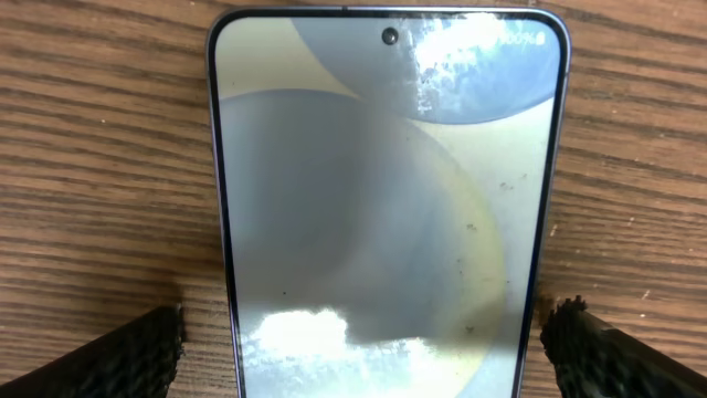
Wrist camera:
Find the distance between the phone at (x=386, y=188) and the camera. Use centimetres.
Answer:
about 8.8 centimetres
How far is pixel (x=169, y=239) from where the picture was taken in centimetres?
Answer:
about 9.0 centimetres
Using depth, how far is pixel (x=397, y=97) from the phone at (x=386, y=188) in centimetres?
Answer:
about 2.1 centimetres
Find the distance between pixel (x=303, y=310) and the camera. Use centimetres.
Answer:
about 9.6 centimetres
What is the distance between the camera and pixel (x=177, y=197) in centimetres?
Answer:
about 8.8 centimetres
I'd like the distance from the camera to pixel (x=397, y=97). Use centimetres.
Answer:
about 8.2 centimetres
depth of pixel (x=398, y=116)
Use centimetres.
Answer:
about 8.3 centimetres
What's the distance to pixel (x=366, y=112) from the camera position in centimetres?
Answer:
about 8.2 centimetres
